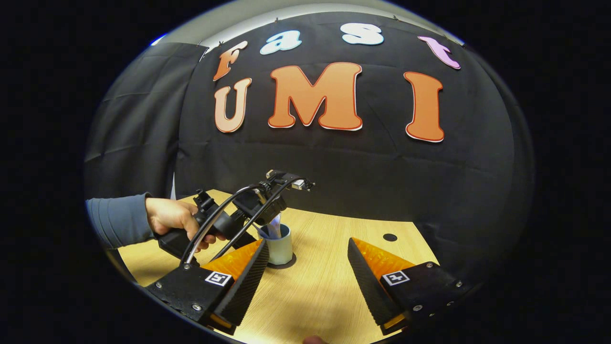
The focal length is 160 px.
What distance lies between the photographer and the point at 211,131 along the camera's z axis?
0.717m

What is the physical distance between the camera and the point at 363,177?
0.515 meters

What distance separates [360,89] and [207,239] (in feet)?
1.978

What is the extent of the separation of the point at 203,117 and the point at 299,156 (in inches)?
27.31

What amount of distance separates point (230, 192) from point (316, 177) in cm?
52.0

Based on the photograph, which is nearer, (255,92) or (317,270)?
(317,270)

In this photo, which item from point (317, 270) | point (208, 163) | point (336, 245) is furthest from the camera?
point (208, 163)

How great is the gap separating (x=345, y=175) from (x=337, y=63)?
473 mm

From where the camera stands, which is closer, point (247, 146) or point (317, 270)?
point (317, 270)

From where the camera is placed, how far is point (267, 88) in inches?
20.70

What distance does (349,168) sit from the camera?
0.522 meters

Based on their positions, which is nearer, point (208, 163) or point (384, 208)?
point (384, 208)

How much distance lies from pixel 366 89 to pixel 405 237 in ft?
1.933

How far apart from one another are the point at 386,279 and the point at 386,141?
0.478 metres

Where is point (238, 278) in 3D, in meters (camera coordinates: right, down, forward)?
(-0.047, 0.078, 0.073)

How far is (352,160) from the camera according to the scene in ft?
1.671

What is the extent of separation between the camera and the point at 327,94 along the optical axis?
450mm

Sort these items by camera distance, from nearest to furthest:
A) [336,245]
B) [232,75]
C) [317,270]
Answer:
1. [317,270]
2. [336,245]
3. [232,75]

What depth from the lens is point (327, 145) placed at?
522 millimetres

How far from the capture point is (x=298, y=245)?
40.6cm

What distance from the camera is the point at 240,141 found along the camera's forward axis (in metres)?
0.654

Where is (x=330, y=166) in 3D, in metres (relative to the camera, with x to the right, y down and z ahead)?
(0.083, -0.041, 0.544)

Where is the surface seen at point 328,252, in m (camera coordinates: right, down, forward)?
(0.058, 0.240, 0.372)
